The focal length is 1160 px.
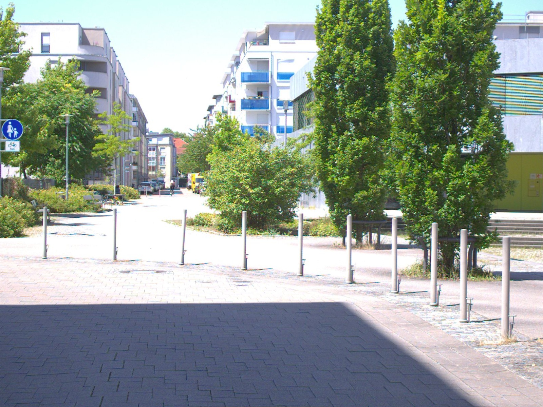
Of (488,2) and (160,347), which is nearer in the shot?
(160,347)

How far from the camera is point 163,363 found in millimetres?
9365

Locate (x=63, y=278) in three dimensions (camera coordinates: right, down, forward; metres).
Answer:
(-3.18, 1.14, 17.72)

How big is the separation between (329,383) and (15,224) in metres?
23.6

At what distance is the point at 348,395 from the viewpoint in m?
8.25

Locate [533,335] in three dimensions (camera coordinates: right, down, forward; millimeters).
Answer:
(2576, 1293, 11483)

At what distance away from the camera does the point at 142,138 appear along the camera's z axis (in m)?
69.4

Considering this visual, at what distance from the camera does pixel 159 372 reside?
29.4ft

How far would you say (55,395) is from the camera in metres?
8.09

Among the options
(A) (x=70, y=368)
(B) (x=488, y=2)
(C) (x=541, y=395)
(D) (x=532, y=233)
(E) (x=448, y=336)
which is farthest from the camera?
(D) (x=532, y=233)

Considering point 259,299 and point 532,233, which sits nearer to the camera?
point 259,299

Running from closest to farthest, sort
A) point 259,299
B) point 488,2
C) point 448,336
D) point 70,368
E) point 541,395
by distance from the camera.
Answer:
point 541,395
point 70,368
point 448,336
point 259,299
point 488,2

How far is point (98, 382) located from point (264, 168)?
79.9 feet

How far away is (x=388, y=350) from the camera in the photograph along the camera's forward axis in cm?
1046

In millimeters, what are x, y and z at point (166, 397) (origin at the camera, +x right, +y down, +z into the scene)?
(-721, 1323, 7985)

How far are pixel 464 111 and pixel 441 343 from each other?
7.03 m

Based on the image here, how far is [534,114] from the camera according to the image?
55542 millimetres

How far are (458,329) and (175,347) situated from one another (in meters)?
3.27

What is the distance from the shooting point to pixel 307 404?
790 centimetres

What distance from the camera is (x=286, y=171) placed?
1311 inches

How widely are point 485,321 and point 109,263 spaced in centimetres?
975

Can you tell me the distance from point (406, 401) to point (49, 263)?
44.2 feet

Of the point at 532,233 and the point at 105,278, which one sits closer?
the point at 105,278
